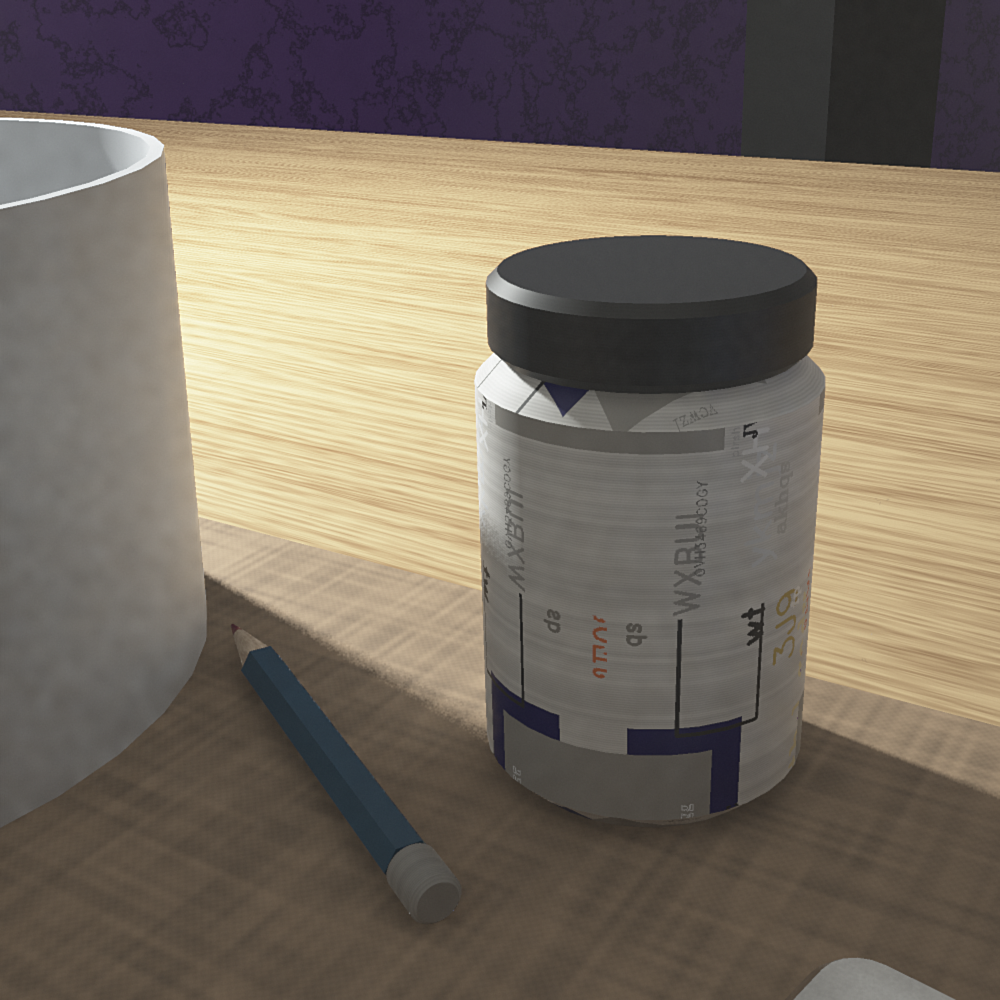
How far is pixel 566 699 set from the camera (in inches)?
9.41

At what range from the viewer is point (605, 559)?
0.739 feet

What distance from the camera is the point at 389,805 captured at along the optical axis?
24.4 cm

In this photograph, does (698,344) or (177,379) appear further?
(177,379)

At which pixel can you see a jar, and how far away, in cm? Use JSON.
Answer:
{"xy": [648, 521], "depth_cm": 22.1}

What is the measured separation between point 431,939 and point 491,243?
57.6 cm

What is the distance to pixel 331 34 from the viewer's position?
8.501 ft

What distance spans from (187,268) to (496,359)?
1.685 ft

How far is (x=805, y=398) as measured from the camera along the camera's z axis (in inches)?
8.91

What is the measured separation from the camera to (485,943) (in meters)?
0.223

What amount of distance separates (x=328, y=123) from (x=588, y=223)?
1970 millimetres

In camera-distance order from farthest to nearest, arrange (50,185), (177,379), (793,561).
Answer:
(50,185) → (177,379) → (793,561)

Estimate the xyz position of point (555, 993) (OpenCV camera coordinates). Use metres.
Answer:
(0.009, 0.078, 0.212)

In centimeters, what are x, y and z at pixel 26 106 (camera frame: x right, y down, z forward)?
(-83.6, -69.4, 235.6)

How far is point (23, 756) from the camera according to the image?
10.10 inches

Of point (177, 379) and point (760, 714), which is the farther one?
point (177, 379)

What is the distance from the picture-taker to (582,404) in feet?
0.720

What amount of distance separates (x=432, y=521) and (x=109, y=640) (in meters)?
0.136
